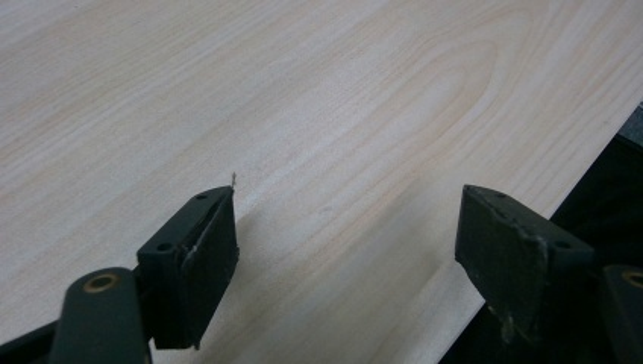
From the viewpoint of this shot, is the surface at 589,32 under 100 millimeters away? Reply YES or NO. NO
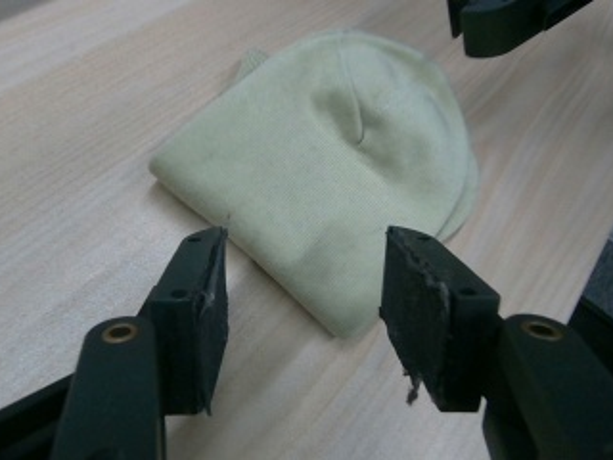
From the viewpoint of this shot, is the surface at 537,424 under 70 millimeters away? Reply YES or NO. YES
